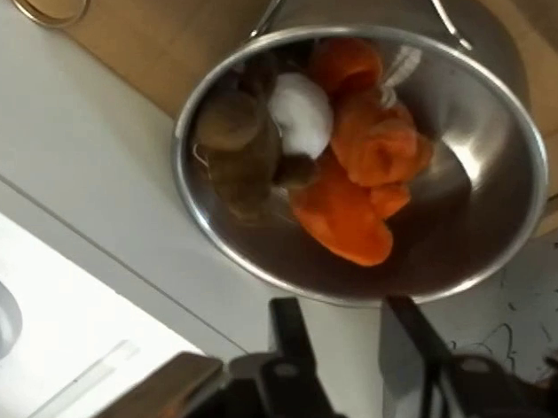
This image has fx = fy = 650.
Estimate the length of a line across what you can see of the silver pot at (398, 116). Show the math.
Real size: about 11.5 cm
Endpoints: (266, 280), (486, 10)
Size in the image = sqrt((486 - 266)^2 + (280 - 10)^2) = 348 px
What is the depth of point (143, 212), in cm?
22.7
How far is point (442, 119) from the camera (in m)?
0.226
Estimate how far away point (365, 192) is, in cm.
22.7
